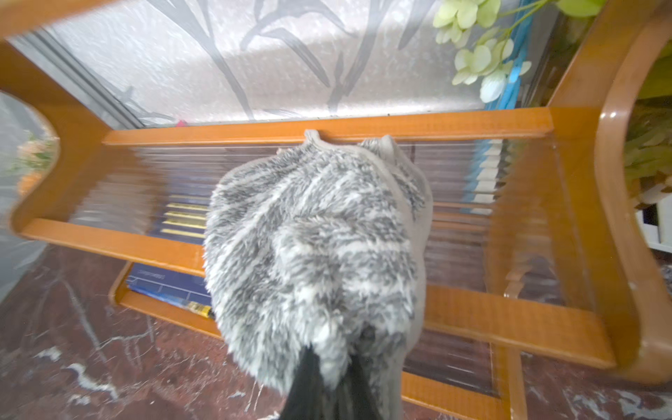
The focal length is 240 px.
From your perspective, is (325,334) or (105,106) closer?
(325,334)

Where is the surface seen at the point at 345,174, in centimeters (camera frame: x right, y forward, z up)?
(0.8, 10.9, 1.6)

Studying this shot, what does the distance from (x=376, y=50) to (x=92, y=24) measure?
1.821 ft

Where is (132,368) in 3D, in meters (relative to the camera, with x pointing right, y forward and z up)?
(-0.263, 0.316, -0.196)

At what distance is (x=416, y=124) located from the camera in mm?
183

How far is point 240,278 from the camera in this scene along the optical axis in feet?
0.320

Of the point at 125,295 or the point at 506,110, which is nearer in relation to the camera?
the point at 506,110

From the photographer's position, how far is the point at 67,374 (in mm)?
336

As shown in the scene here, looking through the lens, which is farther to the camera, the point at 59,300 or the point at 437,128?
the point at 59,300

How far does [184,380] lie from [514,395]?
1.136ft

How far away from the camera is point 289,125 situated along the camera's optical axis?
0.225 m

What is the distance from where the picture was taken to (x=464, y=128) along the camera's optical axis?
0.169 meters

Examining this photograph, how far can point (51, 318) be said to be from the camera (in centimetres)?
39.5

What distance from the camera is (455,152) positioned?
6.55 inches

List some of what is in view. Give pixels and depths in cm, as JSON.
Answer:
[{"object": "fluffy grey cloth", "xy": [312, 235], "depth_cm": 8.7}]

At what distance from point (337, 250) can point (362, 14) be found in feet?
1.271

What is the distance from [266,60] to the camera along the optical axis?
437 mm

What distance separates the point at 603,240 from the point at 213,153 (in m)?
0.287
